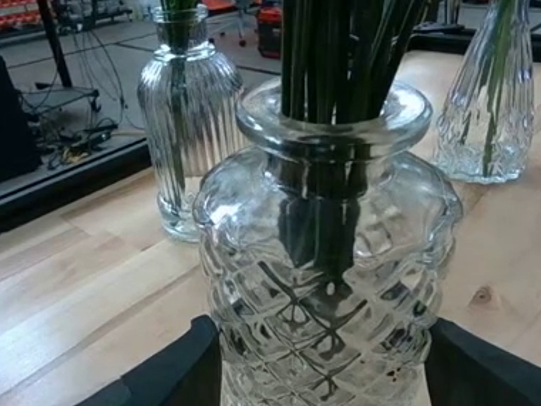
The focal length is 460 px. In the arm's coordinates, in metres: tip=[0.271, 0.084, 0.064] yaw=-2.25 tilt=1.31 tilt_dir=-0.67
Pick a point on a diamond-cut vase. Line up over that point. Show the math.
Diamond-cut vase: at (321, 312)
Where the gripper would land: (325, 339)
Error right in the picture ≈ -0.002 m
Error up in the picture ≈ -0.013 m, after correcting for the viewing angle (in raw pixels, the point is above the landing spot)
Picture right, in the arm's axes = (cos(yaw), sin(yaw)) = (cos(-2.25), sin(-2.25)) = (-0.628, -0.778)
Picture up, in the arm's axes = (-sin(yaw), cos(yaw)) = (0.778, -0.628)
Move = error right × picture right + error up × picture up = -0.002 × (-0.628, -0.778) + (-0.013) × (0.778, -0.628) = (-0.009, 0.010) m
Target = tip + move = (0.271, 0.084) + (-0.009, 0.010) = (0.262, 0.094) m
Length of the move = √((-0.009)² + 0.010²) = 0.013 m
Lined up already (within 0.02 m)? 0.013 < 0.02, so yes
